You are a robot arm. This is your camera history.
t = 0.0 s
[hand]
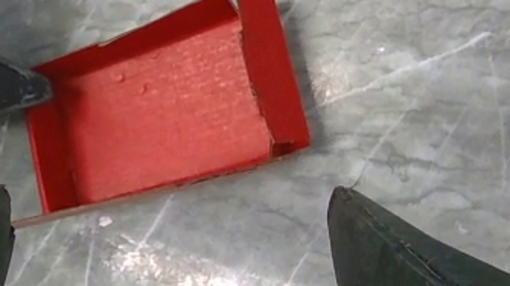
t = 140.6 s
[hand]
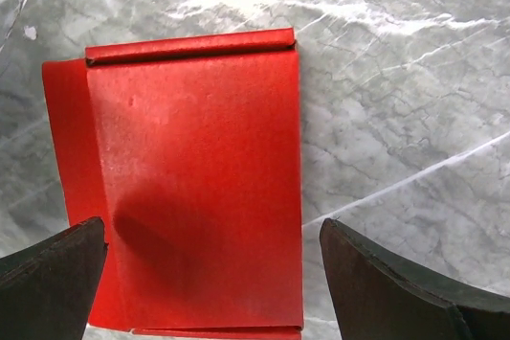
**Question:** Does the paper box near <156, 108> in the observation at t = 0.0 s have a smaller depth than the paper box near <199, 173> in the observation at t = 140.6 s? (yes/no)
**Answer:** no

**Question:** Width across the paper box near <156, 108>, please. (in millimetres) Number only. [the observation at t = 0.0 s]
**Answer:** 84

